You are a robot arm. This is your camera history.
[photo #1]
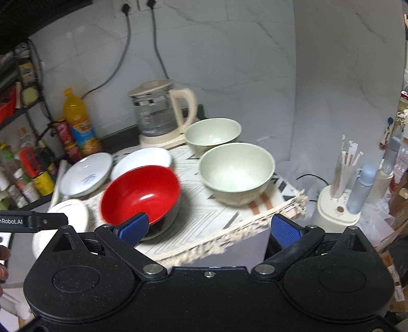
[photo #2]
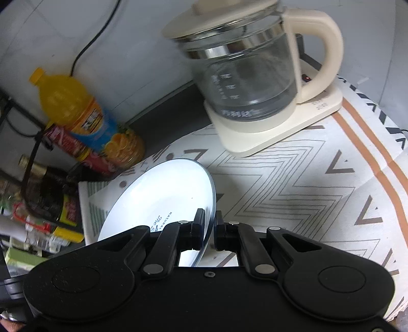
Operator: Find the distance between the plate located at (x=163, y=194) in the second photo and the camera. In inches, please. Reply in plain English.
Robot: Somewhere near 7.9 inches.
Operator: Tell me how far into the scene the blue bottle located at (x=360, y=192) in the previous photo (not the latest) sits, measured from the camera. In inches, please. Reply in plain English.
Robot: Maybe 20.0 inches.
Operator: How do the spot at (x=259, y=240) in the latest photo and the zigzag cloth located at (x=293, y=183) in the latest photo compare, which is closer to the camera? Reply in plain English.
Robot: The spot at (x=259, y=240) in the latest photo sits closer.
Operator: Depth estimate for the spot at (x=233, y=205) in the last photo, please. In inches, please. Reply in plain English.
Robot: The depth is 10.4 inches.
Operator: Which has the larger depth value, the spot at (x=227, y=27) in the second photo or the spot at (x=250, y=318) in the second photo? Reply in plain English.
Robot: The farther one is the spot at (x=227, y=27) in the second photo.
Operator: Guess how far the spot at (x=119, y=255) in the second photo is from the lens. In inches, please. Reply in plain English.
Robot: It's 2.4 inches away.
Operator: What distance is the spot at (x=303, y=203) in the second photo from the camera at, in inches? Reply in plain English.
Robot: Its depth is about 8.8 inches.
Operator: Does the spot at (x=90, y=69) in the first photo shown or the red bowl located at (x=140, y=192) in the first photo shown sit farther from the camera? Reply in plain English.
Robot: The spot at (x=90, y=69) in the first photo shown is further.
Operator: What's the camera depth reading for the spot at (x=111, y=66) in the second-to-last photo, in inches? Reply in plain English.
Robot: Roughly 21.1 inches.
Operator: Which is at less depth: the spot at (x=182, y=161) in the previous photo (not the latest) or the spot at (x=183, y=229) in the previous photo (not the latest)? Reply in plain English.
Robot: That would be the spot at (x=183, y=229) in the previous photo (not the latest).
